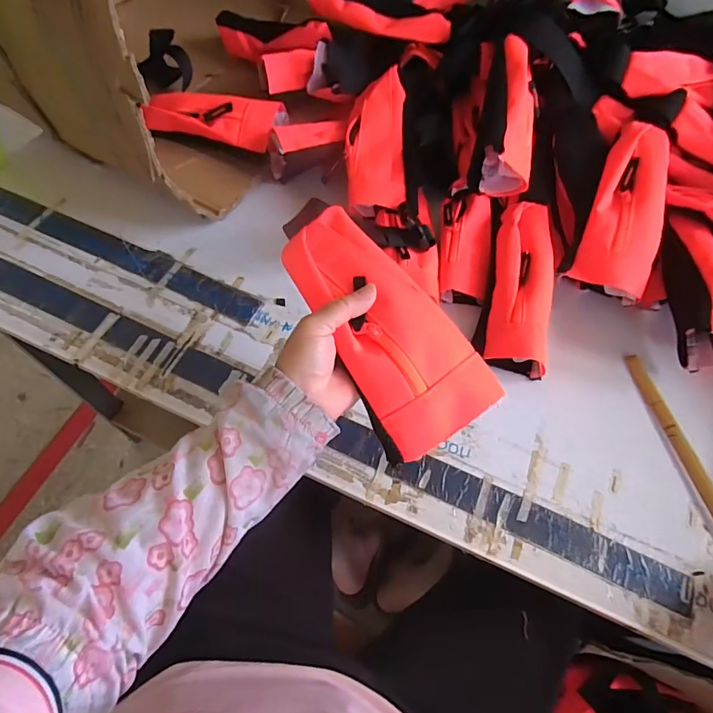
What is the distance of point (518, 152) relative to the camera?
530mm

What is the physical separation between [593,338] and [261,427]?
17.99 inches

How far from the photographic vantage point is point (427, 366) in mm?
349

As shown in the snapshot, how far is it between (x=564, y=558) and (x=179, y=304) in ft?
1.69

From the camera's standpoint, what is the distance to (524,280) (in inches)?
20.93

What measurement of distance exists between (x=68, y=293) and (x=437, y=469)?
0.49 meters

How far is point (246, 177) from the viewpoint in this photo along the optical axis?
2.147 ft

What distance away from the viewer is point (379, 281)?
1.219 feet

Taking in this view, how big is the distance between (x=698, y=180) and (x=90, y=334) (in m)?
0.78

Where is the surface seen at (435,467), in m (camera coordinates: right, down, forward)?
(0.085, 0.120, 0.486)

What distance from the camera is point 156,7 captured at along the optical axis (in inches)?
31.99

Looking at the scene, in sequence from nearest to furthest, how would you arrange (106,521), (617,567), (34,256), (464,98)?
(106,521) → (617,567) → (34,256) → (464,98)

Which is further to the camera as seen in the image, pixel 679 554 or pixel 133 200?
pixel 133 200

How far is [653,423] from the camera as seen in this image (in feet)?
1.70

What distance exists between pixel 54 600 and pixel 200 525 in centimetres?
8.4

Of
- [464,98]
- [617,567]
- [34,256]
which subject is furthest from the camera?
[464,98]

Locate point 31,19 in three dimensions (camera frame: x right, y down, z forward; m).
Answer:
(-0.302, -0.313, 0.419)

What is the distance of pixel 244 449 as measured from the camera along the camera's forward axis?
312 mm

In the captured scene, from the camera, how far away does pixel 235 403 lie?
32.6 centimetres

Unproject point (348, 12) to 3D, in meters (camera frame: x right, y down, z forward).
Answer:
(-0.011, -0.491, 0.644)

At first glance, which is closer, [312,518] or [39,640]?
[39,640]

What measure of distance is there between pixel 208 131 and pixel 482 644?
0.72 m
